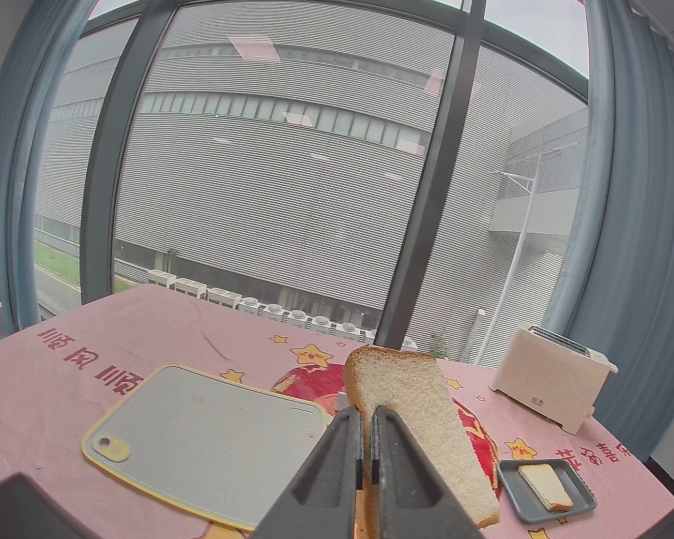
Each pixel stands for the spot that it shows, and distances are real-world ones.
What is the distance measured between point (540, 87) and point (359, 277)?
111.7 centimetres

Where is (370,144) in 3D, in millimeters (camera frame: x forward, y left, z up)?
(867, -116, 454)

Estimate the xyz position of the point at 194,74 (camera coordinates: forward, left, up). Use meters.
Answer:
(0.884, 0.637, 0.860)

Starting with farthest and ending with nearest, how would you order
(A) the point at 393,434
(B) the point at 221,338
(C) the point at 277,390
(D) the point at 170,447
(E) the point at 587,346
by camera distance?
(E) the point at 587,346, (B) the point at 221,338, (C) the point at 277,390, (D) the point at 170,447, (A) the point at 393,434

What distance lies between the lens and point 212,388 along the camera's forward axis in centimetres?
32.5

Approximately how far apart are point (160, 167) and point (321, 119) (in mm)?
731

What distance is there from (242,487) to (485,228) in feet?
3.250

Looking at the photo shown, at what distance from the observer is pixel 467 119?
79.2 centimetres

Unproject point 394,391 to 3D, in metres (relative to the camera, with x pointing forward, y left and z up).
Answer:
(0.086, -0.021, -0.045)

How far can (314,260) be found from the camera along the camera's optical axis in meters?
0.960

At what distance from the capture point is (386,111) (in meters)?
0.839

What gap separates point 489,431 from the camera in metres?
0.338

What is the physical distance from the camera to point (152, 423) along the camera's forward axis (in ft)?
0.752

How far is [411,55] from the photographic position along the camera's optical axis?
78.8 centimetres

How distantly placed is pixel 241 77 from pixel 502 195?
3.696ft

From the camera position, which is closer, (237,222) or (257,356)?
(257,356)

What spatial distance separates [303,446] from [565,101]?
4.775 feet

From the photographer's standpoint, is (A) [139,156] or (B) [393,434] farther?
(A) [139,156]

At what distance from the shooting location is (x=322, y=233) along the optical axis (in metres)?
0.940

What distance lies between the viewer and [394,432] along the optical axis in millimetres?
66

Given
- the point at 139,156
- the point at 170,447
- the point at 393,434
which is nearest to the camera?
the point at 393,434

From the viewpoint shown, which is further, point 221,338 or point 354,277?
point 354,277

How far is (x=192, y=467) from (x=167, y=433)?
0.055 m
